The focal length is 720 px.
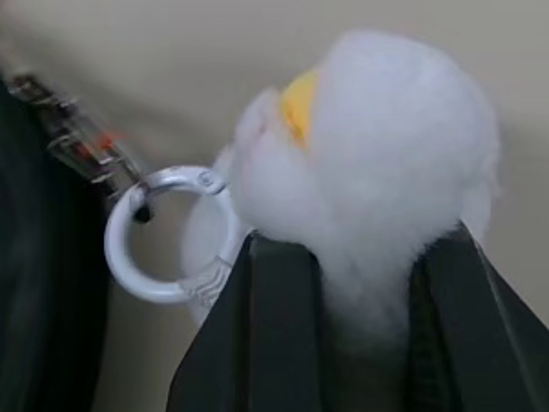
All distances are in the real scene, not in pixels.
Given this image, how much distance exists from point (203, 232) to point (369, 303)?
33mm

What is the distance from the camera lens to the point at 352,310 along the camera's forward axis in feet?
0.25

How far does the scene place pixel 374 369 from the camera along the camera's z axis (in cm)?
7.9

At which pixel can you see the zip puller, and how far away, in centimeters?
(77, 141), 12.1 centimeters

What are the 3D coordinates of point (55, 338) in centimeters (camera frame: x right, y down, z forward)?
(-3.3, 2.0, 10.9)

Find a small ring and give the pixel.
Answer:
(166, 234)

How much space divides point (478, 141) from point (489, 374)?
29mm

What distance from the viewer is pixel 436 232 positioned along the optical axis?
0.08 meters

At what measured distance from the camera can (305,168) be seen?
0.08m

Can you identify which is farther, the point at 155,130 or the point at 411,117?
the point at 155,130

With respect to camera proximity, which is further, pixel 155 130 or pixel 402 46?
pixel 155 130

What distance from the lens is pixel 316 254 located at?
7.5cm

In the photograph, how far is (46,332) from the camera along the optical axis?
0.353 ft

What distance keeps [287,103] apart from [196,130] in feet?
0.17

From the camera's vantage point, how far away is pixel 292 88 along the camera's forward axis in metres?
0.09

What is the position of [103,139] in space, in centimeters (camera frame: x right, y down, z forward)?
(-3.0, -1.2, 12.4)

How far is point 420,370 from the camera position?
0.07m

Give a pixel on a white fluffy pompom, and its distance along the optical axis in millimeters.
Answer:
(367, 148), 75 millimeters

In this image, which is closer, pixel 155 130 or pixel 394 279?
pixel 394 279
